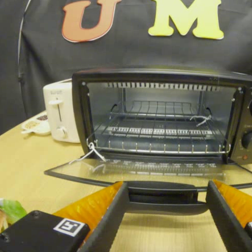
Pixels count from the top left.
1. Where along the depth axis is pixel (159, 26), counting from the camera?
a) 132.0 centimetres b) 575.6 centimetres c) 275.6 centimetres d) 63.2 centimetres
d)
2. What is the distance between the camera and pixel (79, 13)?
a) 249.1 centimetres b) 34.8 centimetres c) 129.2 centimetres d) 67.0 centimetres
d)
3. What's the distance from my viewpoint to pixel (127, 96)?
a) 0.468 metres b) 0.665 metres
a)
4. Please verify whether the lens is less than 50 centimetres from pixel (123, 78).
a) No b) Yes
b)
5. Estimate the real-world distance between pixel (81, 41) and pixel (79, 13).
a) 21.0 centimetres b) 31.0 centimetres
a)
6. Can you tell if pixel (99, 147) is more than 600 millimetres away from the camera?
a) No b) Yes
a)
